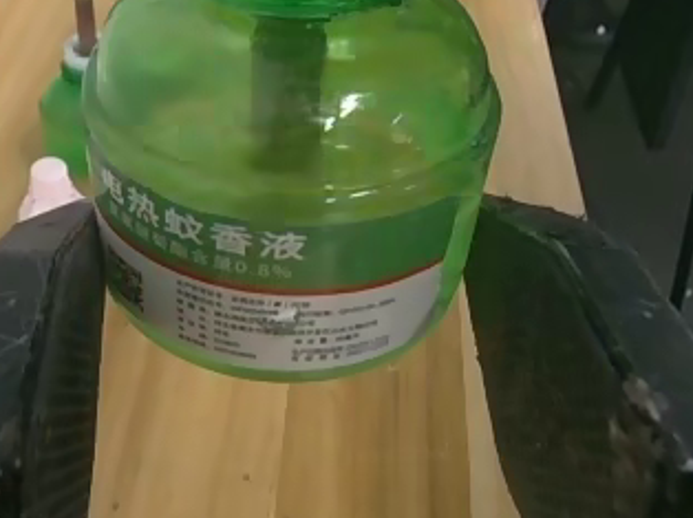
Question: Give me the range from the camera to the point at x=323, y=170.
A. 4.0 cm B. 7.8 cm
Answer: B. 7.8 cm

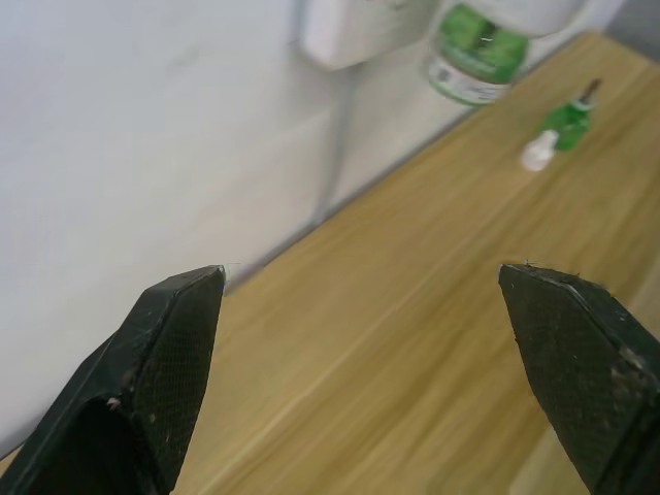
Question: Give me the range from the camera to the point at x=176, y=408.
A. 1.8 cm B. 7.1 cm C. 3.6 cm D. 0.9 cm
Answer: B. 7.1 cm

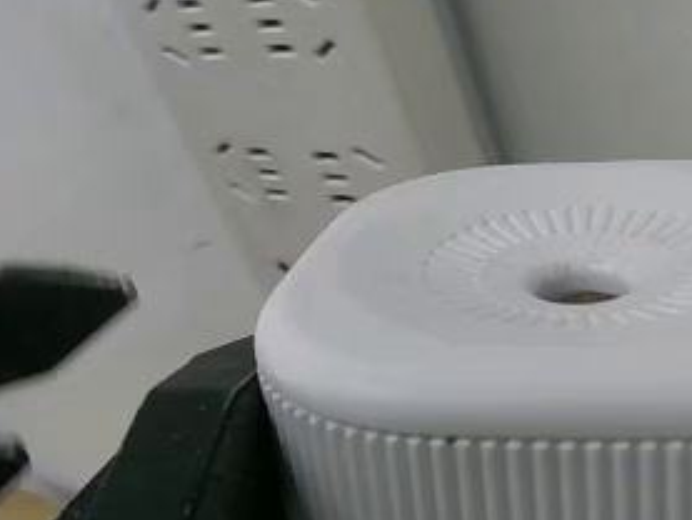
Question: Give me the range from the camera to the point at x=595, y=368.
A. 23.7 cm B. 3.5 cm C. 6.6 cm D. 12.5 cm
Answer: C. 6.6 cm

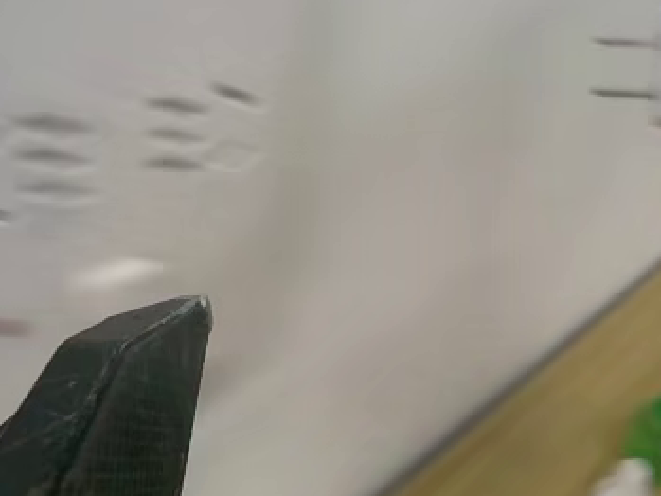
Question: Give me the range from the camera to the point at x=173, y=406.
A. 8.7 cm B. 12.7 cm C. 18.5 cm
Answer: A. 8.7 cm

